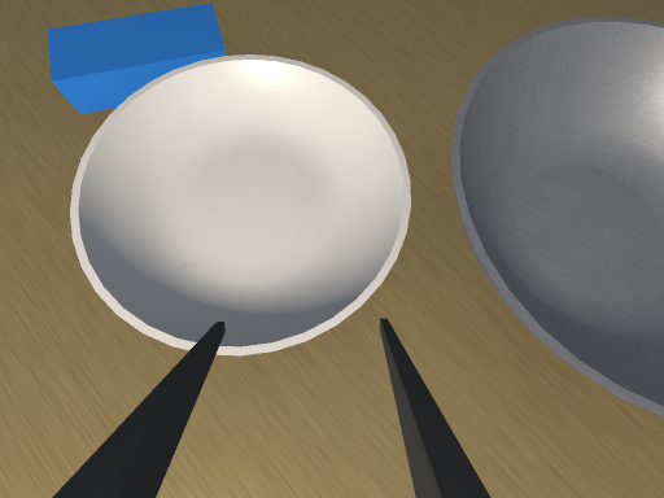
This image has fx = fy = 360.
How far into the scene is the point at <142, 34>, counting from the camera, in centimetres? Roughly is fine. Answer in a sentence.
The range from the camera to the point at <142, 34> is 17 cm.
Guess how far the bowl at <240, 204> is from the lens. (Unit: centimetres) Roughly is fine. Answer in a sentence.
Seen from the camera, the bowl at <240, 204> lies at a depth of 16 cm.
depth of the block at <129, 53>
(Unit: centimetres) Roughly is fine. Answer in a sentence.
The camera's distance to the block at <129, 53> comes out to 17 cm.
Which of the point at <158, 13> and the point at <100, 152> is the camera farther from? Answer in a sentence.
Between the point at <158, 13> and the point at <100, 152>, the greater distance from the camera belongs to the point at <158, 13>.
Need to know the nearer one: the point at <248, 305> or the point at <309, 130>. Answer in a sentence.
Of the point at <248, 305> and the point at <309, 130>, the lower depth value goes to the point at <248, 305>.
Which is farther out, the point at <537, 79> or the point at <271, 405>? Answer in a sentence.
Of the two, the point at <537, 79> and the point at <271, 405>, the farther is the point at <537, 79>.
